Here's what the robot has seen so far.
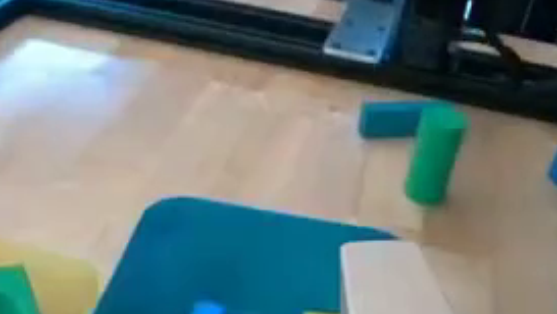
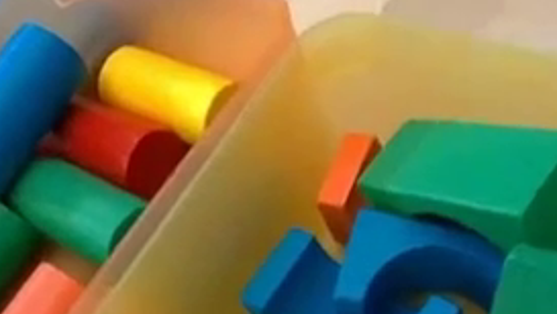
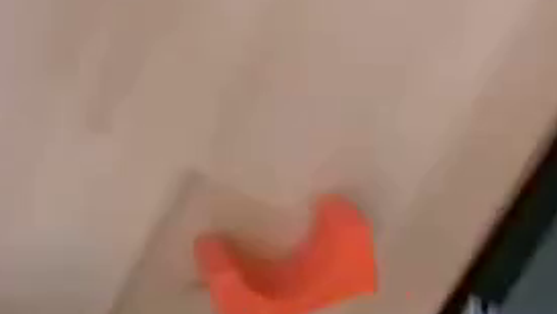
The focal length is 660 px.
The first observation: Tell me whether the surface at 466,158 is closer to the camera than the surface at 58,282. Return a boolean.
False
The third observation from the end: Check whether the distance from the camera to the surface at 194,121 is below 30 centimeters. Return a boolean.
False
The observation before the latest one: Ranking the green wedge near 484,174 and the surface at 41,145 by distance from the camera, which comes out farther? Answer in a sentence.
Seen from the camera, of the green wedge near 484,174 and the surface at 41,145 the further one is the surface at 41,145.
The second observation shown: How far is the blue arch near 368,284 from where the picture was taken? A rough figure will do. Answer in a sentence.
Looking through the camera, the blue arch near 368,284 is about 18 centimeters away.
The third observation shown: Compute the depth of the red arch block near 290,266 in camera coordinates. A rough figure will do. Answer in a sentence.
Relative to the camera, the red arch block near 290,266 sits at a depth of 27 centimeters.
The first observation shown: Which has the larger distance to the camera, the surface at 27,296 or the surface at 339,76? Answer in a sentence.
Between the surface at 27,296 and the surface at 339,76, the greater distance from the camera belongs to the surface at 339,76.
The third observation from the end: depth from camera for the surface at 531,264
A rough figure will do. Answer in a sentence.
The distance from the camera to the surface at 531,264 is 40 centimeters.
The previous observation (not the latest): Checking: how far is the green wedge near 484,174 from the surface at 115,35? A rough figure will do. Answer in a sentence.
As the crow flies, the green wedge near 484,174 to the surface at 115,35 is 18 centimeters.
